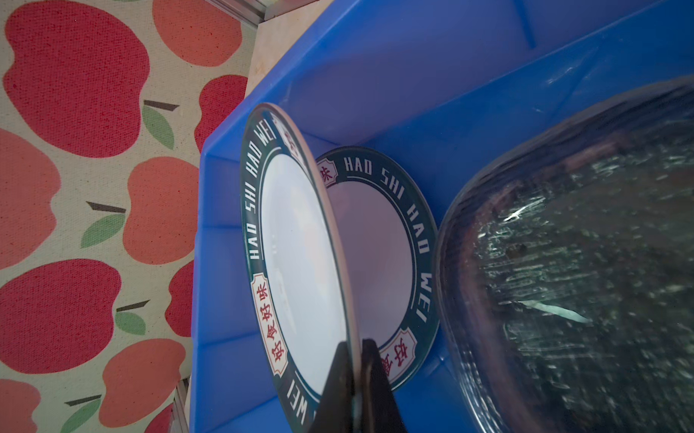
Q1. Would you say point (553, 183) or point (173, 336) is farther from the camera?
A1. point (173, 336)

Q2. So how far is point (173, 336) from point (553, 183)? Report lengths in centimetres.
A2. about 67.8 cm

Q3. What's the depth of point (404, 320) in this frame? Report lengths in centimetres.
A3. about 17.3 cm

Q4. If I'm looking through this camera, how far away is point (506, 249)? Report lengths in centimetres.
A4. about 12.3 cm

